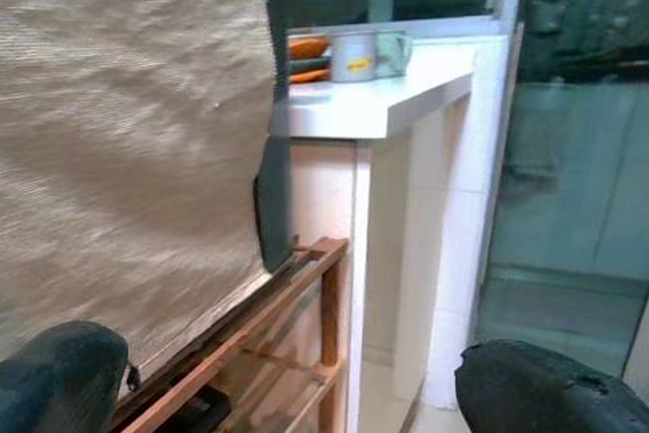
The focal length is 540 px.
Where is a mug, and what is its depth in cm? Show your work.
Position in the image: (365, 54)
Edge pixels: (330, 58), (375, 58)
Span in the image = 375 - 330 = 45 px
Real span ~ 7.6 cm
Distance = focal length * real span / span in the image = 540 * 7.6 / 45 = 91.2 cm
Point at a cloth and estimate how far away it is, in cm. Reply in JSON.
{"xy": [39, 171], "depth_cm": 29.0}
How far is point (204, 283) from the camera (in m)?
0.452
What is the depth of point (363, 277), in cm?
72.3
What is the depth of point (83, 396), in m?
0.086
